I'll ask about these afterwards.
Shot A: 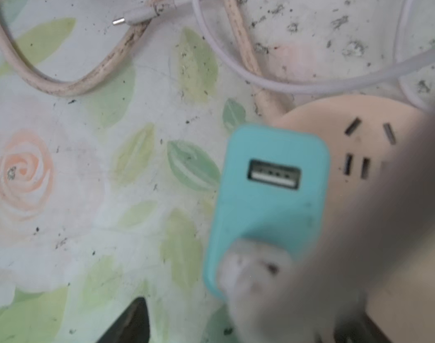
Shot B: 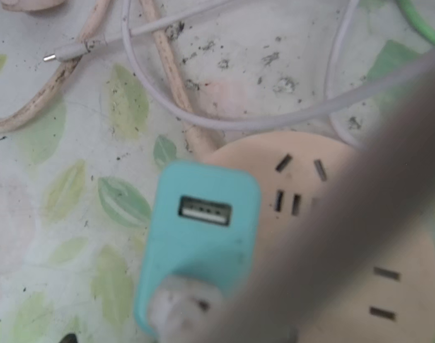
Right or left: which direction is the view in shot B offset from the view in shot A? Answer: Right.
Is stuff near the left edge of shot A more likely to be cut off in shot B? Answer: Yes.
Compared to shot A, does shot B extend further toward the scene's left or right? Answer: Right.
